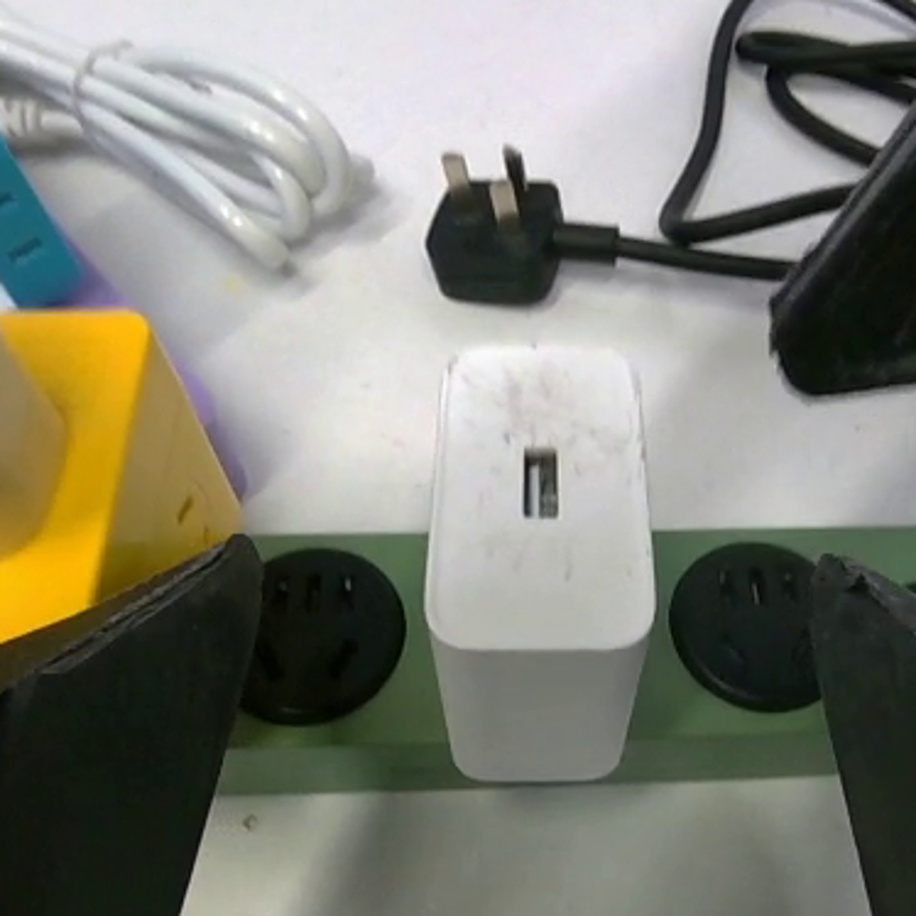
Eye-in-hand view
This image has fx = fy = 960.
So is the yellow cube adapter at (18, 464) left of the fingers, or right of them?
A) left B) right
A
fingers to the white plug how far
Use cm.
2.0 cm
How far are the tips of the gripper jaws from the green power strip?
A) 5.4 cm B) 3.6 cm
A
